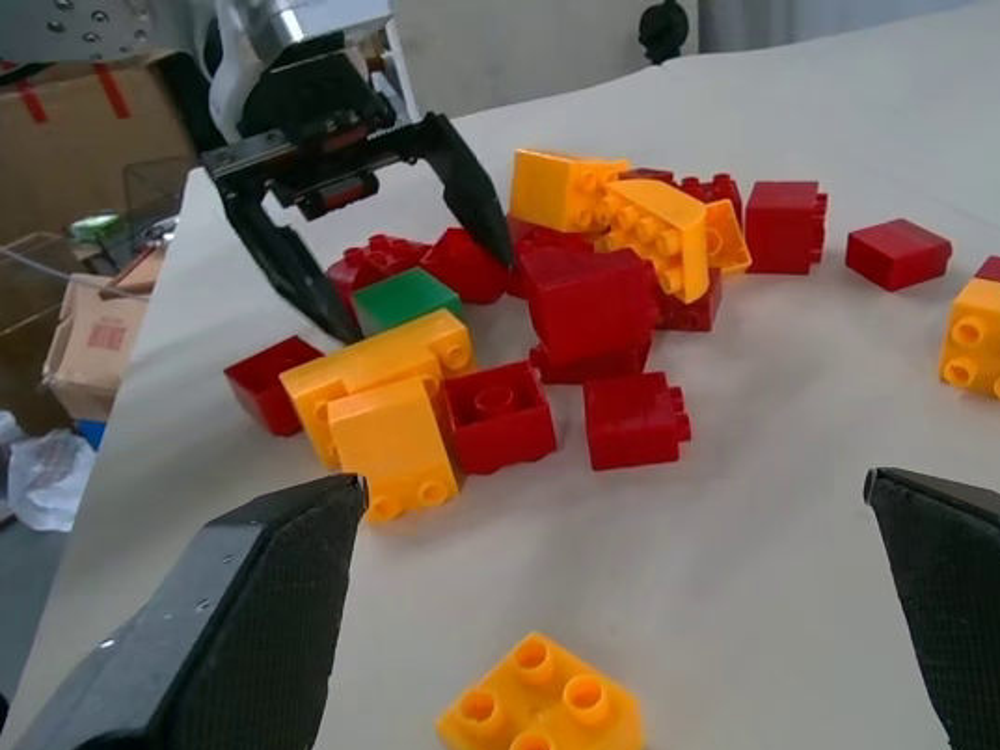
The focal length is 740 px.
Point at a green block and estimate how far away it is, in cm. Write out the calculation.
Location: (406, 296)
Endpoints: (357, 307), (454, 292)
Size in pixels = √((454 - 357)² + (307 - 292)²) = 98 px
True size ≈ 3.7 cm
Distance from the camera = focal length × true size / size in pixels = 740 × 3.7 / 98 = 27.9 cm
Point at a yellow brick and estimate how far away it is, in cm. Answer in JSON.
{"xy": [544, 734], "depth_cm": 14.0}
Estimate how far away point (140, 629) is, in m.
0.062
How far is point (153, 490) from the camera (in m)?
0.254
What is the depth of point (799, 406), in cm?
24.7
